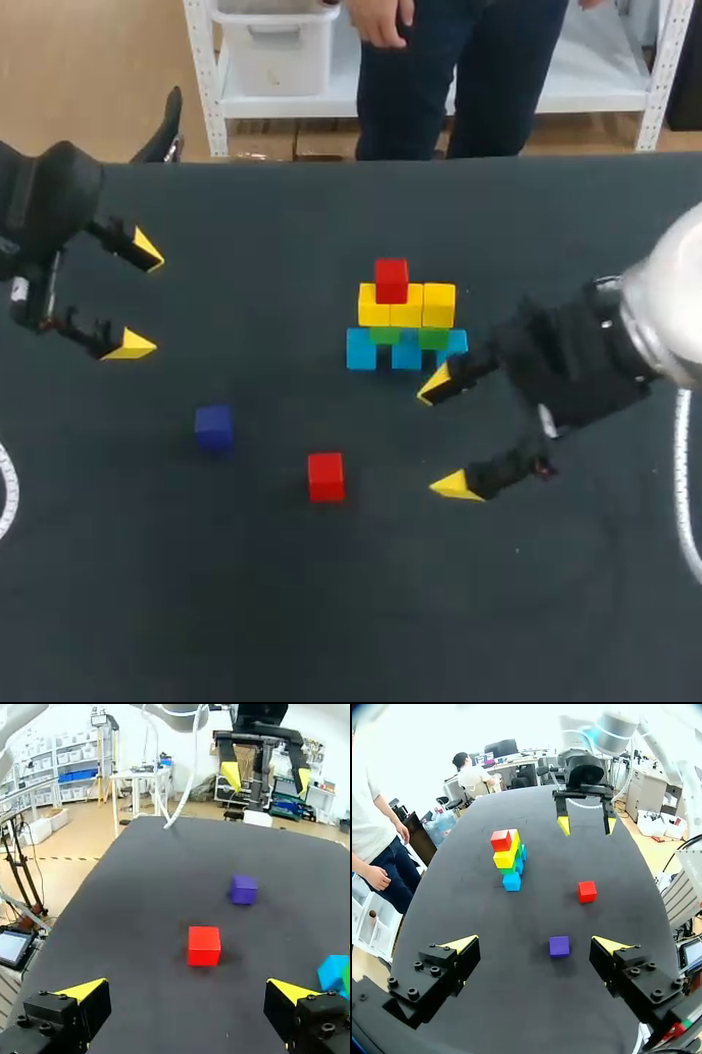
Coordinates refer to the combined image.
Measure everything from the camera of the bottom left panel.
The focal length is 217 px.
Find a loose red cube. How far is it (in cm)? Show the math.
Position in the image: (203, 945)
Edge pixels: (203, 925), (203, 966)
Size in the image = 966 - 925 = 41 px
Physical size ≈ 4.2 cm
Depth = focal length * physical size / size in the image = 217 * 4.2 / 41 = 22.2 cm
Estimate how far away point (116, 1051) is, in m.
0.143
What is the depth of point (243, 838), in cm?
49.3
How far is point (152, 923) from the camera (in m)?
0.261
